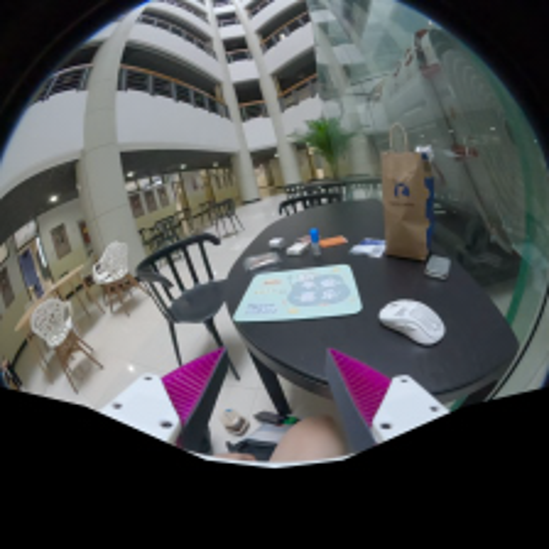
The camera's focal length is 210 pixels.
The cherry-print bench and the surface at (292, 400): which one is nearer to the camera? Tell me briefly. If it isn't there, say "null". null
From this vantage point, how far off is the pale mouse mat? Roughly is fine. Tell me briefly. If it isn't there, say "null". About 48 cm from the camera.
the depth at the surface at (388, 251)? Roughly is fine. Tell me briefly. Looks like 54 cm.
Work out how far the white mouse is from the camera's viewpoint. Roughly is fine. Tell me briefly. If it isn't there, say "null". It's roughly 27 cm from the lens.
